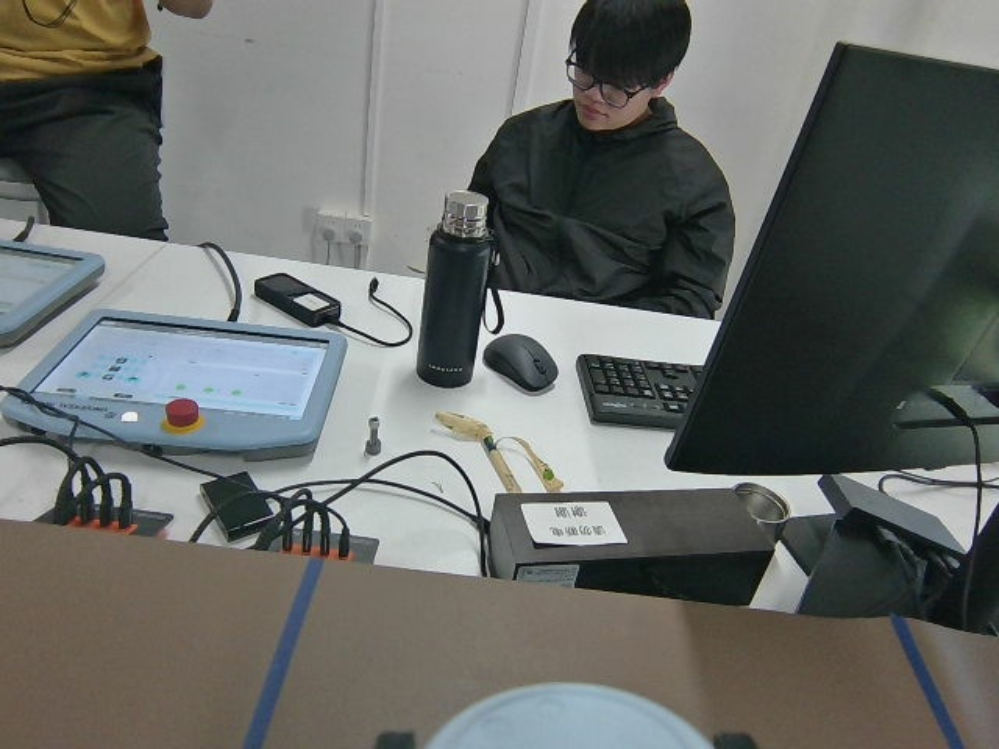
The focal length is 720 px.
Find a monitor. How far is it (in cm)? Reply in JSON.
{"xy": [862, 312], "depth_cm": 49.6}
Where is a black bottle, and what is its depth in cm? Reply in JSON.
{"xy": [459, 256], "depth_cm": 78.0}
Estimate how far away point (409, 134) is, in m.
2.190
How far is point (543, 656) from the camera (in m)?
0.436
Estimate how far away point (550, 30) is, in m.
2.045
